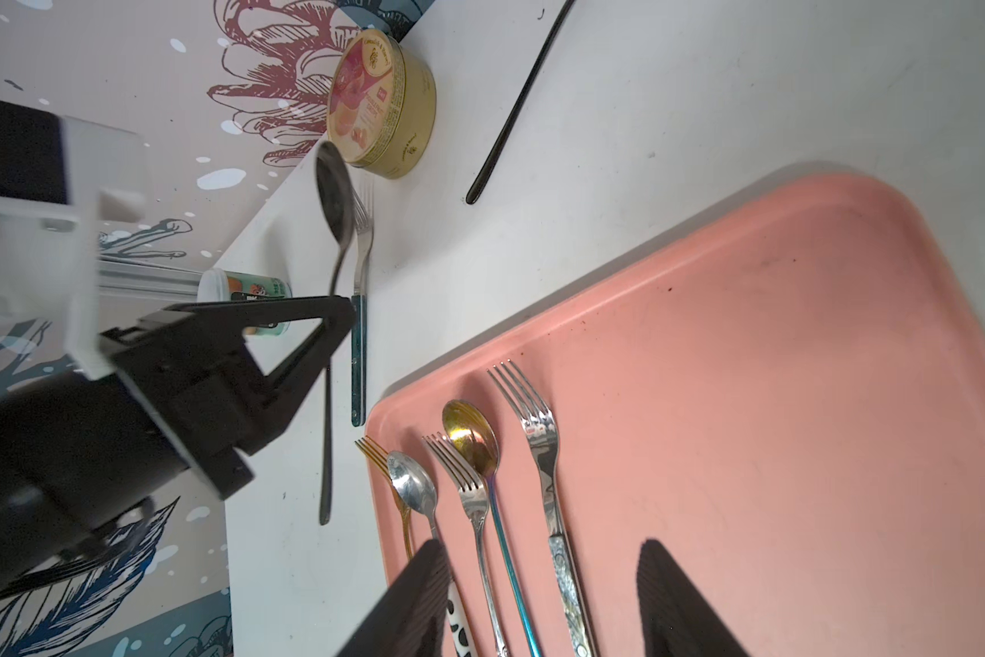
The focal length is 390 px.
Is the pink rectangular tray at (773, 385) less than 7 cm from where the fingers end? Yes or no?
no
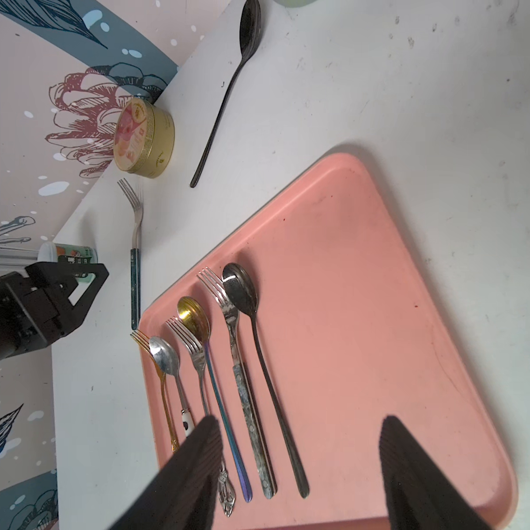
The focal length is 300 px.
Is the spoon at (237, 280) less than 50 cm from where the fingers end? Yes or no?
yes
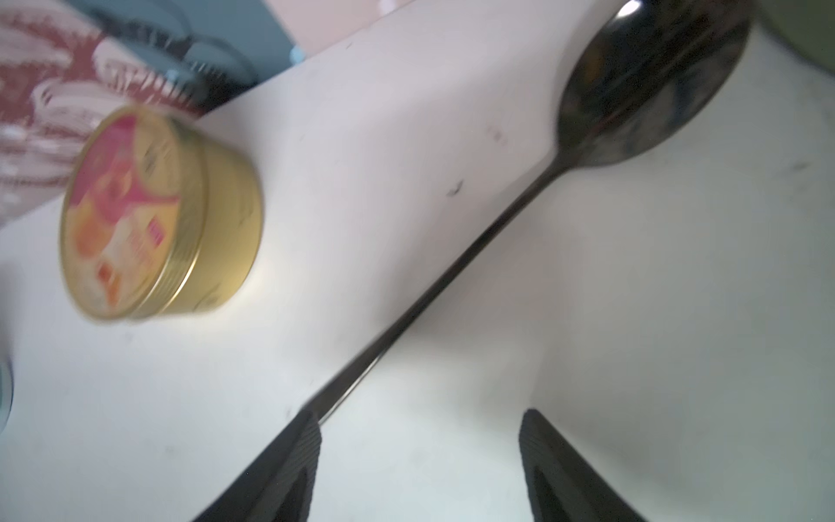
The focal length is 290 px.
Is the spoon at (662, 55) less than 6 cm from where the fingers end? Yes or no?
no
